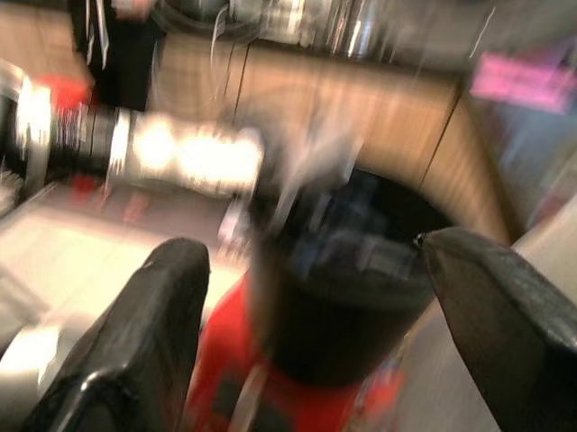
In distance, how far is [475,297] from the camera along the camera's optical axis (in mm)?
78

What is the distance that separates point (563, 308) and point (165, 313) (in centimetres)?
6.9

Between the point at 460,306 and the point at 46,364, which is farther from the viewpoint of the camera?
the point at 46,364

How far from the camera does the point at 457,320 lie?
88 mm

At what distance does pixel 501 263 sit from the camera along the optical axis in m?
0.07

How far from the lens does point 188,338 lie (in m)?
0.08

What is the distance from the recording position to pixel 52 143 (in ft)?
0.84

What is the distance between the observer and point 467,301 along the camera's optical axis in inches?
3.22

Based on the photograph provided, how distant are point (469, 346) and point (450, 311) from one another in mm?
10

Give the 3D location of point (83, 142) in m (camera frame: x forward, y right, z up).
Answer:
(0.260, -0.147, 0.050)

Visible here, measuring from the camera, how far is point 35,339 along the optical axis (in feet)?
1.10

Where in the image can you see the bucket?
(334, 307)

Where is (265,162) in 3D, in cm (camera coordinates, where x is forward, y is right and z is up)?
(28.3, -1.8, 3.9)

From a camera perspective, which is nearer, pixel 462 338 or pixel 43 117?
pixel 462 338

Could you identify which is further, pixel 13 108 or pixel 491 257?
pixel 13 108

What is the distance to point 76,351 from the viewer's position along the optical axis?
6.0 cm

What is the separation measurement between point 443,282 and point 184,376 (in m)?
0.07

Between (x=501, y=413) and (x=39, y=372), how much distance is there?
14.64 inches
